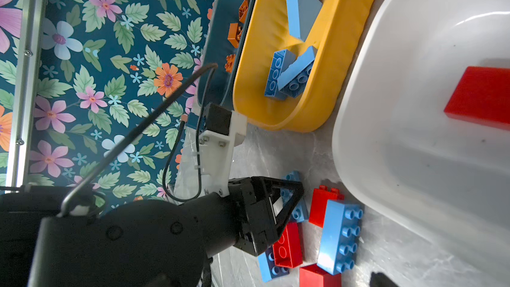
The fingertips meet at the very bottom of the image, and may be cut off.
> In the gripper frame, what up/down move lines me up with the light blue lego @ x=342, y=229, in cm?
down by 4.6
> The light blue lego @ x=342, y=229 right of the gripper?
yes
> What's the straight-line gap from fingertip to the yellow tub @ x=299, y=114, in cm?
15.9
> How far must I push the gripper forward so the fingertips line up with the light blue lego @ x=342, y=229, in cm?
8.7
